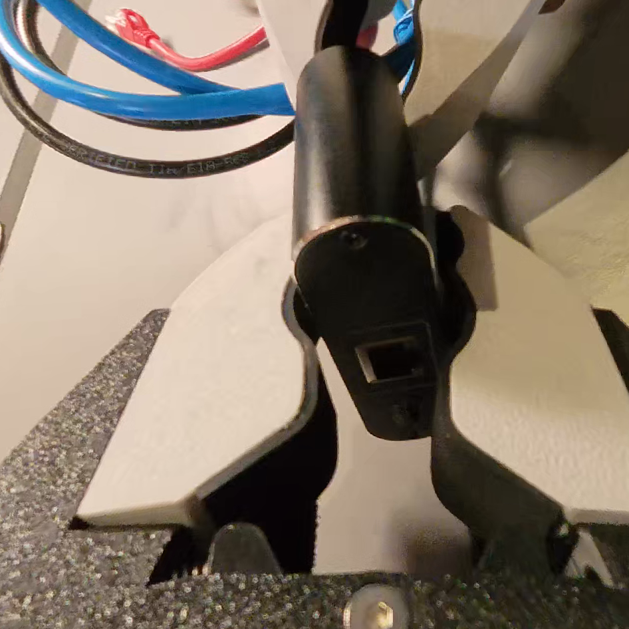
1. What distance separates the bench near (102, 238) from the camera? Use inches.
It's 12.1 in away.
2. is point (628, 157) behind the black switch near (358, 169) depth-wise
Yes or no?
Yes.
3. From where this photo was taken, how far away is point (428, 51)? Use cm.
Roughly 10.9 cm from the viewpoint.
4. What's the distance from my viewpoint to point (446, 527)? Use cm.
Estimated at 13.9 cm.
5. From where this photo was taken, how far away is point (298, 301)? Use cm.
Point (298, 301) sits about 9.7 cm away.
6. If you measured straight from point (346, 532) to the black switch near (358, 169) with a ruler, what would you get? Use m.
Looks like 0.116 m.
